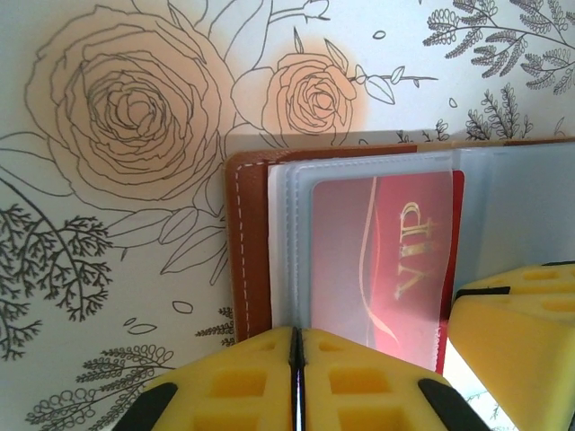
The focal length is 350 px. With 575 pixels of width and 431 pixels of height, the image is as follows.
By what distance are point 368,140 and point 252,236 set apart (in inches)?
1.76

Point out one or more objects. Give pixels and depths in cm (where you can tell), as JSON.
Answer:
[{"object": "clear pocket", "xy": [292, 242]}, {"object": "open brown card holder", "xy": [252, 251], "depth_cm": 8.5}]

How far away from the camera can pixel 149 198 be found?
7.7 centimetres

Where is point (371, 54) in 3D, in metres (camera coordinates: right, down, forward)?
(0.022, -0.044, 0.095)

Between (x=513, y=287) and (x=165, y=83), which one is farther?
(x=513, y=287)

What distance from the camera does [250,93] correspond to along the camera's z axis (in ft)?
0.271

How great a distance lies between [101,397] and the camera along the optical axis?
0.082 meters

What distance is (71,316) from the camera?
0.075m

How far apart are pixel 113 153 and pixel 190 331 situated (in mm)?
46

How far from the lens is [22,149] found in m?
0.065

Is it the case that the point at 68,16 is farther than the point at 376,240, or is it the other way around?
the point at 376,240

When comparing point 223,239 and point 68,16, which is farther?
point 223,239

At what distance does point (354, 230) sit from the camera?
93mm

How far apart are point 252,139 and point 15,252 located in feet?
0.179

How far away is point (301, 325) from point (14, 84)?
80 mm

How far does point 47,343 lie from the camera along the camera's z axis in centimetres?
7.4

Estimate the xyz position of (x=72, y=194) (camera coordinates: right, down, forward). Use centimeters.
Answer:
(-4.4, -0.4, 7.0)

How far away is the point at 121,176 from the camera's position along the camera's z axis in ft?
0.242
